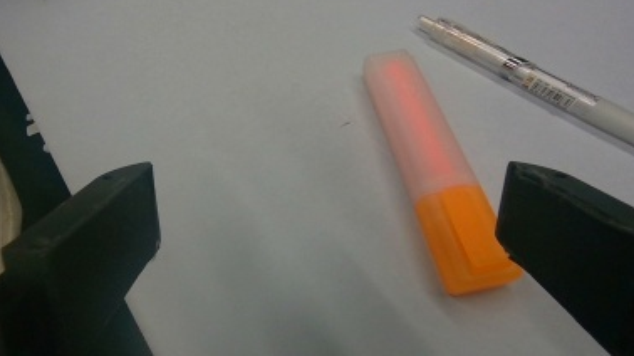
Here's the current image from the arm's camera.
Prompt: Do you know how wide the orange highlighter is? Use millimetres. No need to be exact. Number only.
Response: 27

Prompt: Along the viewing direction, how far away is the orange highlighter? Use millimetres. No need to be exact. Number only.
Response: 147

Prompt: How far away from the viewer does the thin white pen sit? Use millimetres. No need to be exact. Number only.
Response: 178

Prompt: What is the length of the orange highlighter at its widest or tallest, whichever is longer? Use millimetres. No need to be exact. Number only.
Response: 116

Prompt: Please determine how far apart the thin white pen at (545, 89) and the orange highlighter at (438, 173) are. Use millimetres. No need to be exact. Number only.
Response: 82

